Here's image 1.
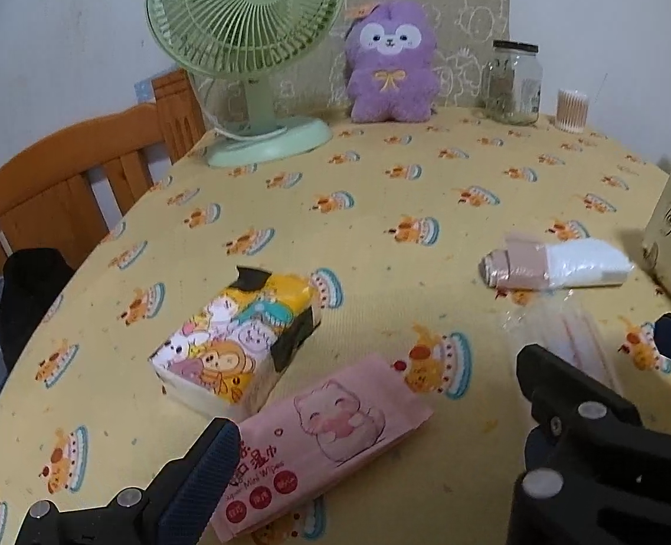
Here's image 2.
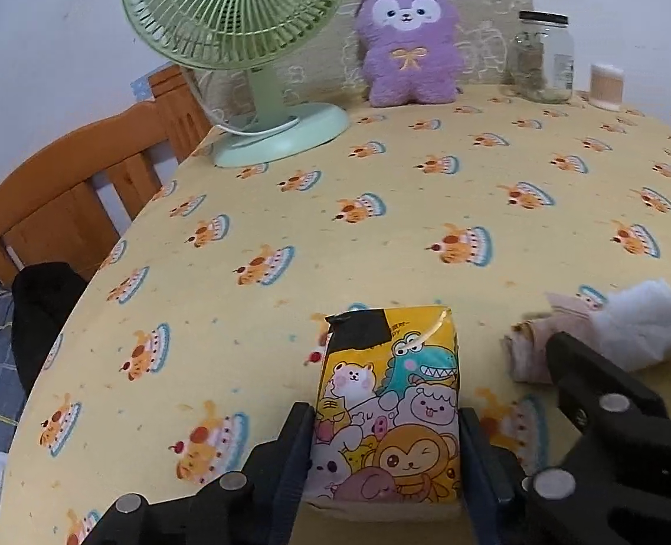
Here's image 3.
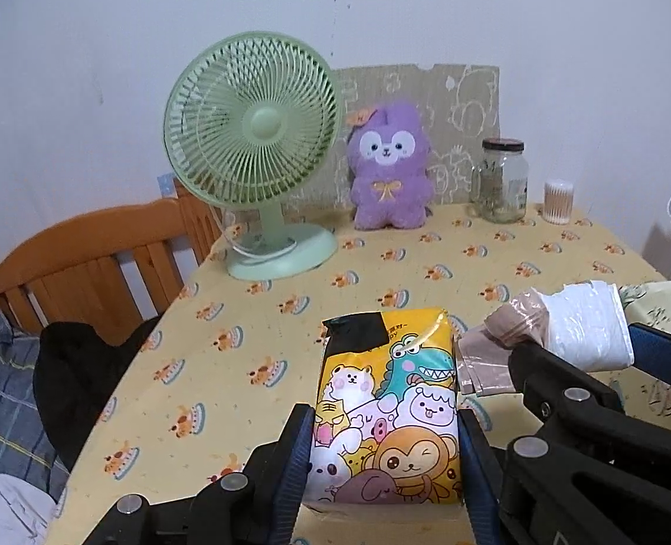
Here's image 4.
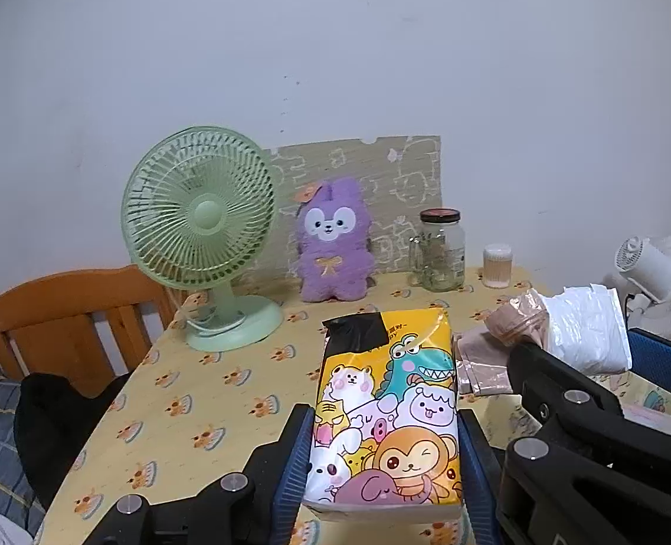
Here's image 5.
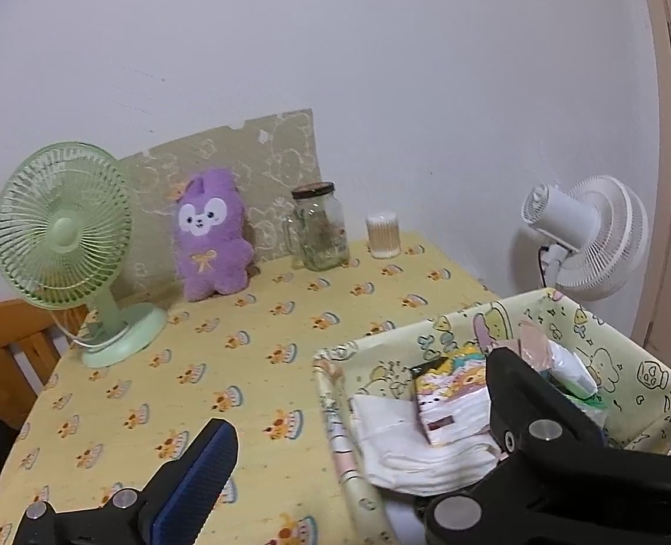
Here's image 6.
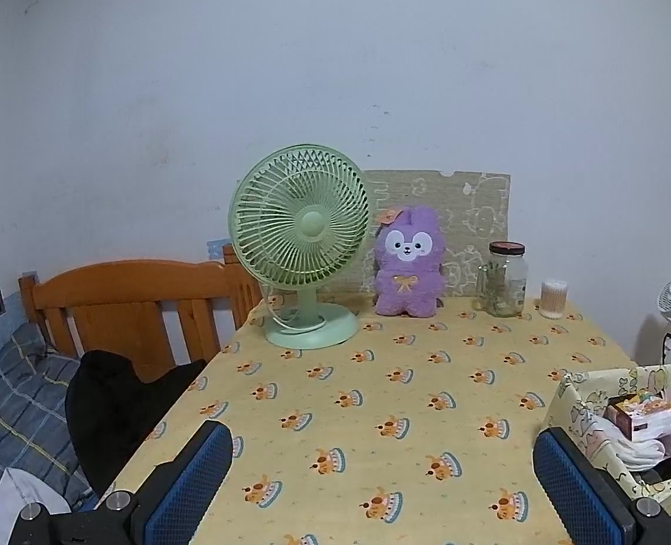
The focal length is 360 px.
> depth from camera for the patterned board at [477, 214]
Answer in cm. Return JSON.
{"value_cm": 74.0}
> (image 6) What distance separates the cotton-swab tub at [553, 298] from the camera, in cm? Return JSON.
{"value_cm": 63.3}
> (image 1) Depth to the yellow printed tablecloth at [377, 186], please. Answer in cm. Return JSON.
{"value_cm": 31.6}
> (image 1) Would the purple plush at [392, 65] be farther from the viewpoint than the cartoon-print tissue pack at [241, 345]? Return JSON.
{"value": true}
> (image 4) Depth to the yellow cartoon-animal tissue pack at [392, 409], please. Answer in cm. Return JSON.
{"value_cm": 10.4}
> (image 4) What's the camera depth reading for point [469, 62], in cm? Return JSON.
{"value_cm": 61.2}
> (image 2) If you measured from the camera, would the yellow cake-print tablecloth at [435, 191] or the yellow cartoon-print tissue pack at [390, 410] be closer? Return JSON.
{"value": "yellow cartoon-print tissue pack"}
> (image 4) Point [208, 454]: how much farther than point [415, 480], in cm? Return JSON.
{"value_cm": 24.5}
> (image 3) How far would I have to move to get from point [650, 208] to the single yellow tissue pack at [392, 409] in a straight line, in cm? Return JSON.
{"value_cm": 93.6}
